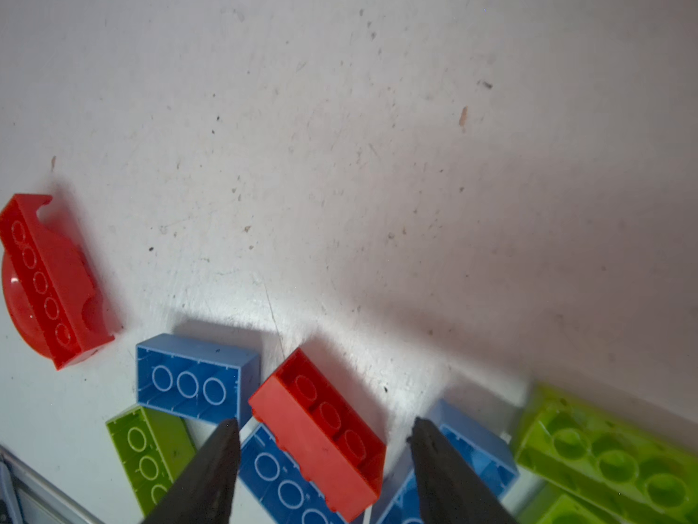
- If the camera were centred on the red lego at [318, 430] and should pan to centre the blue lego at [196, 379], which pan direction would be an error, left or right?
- right
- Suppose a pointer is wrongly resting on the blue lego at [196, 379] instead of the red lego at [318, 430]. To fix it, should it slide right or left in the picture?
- right
